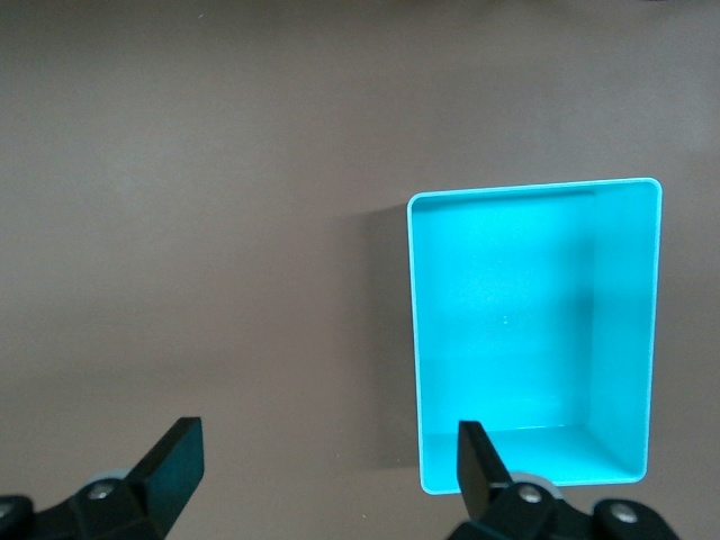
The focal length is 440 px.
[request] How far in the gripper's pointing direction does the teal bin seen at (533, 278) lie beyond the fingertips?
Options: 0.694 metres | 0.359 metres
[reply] 0.359 metres
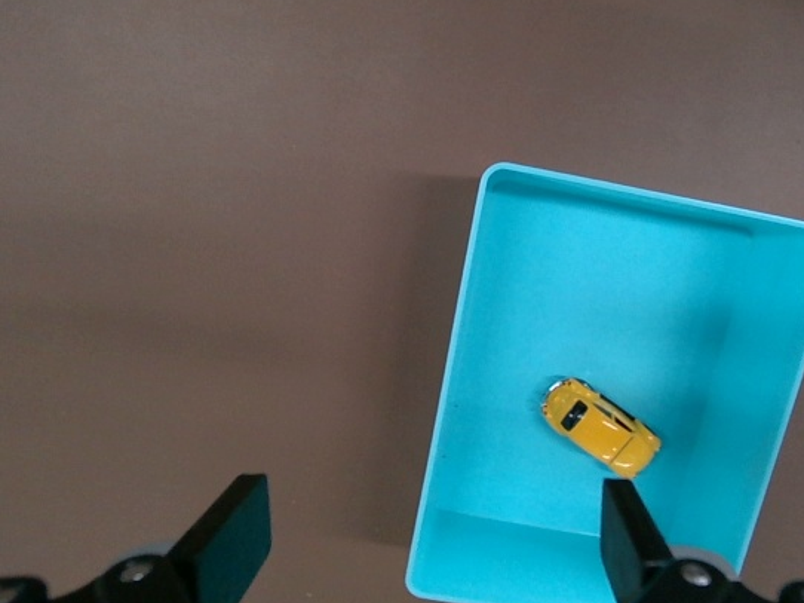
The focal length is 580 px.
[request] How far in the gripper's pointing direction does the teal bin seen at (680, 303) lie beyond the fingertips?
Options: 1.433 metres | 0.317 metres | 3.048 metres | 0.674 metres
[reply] 0.317 metres
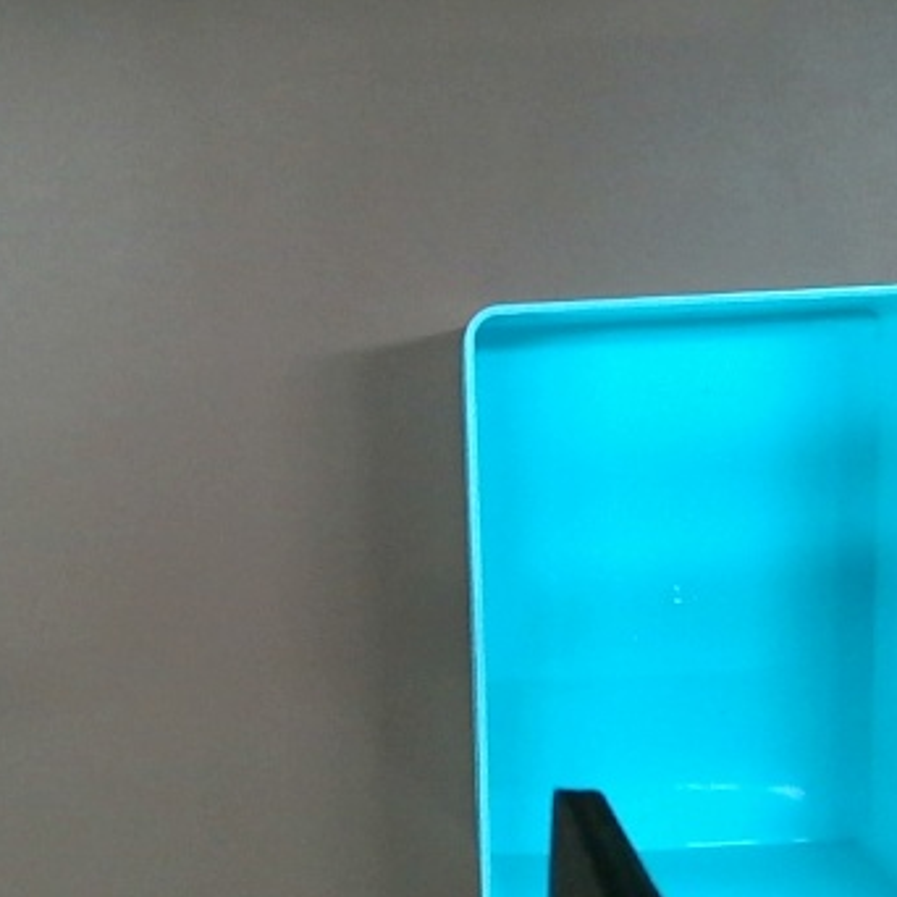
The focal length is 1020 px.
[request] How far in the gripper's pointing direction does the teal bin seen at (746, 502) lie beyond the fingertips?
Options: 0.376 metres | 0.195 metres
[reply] 0.376 metres
